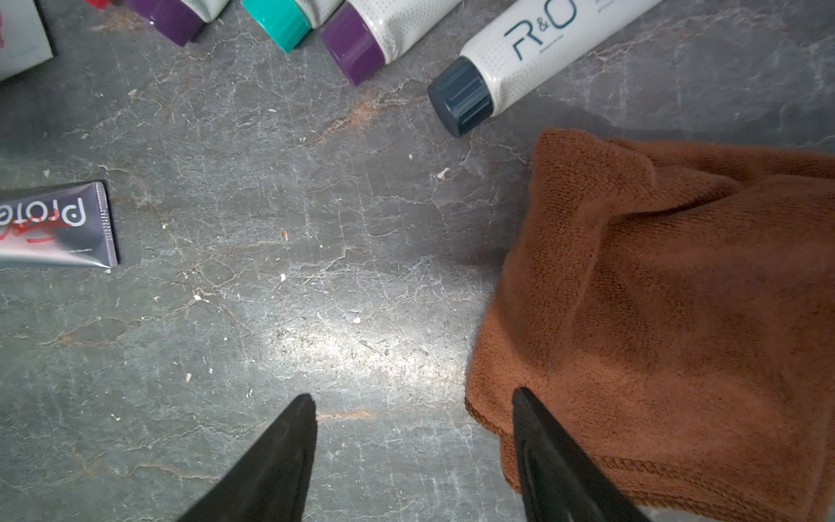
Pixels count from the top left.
Q1. Work out where to send the fingers, relative to themselves, to reach the brown cloth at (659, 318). A rough figure will do.
A1. Right 11 cm; up 1 cm; forward 4 cm.

Q2. left or right of the gripper, the tube at (543, 33)?
A2. Right.

Q3. To aim the TCP right at the tube at (543, 33), is that up or down in the image?
A3. Up.

Q4. gripper pushed 5 cm where it points... still short of the tube at (543, 33)? Return a boolean.
A4. True

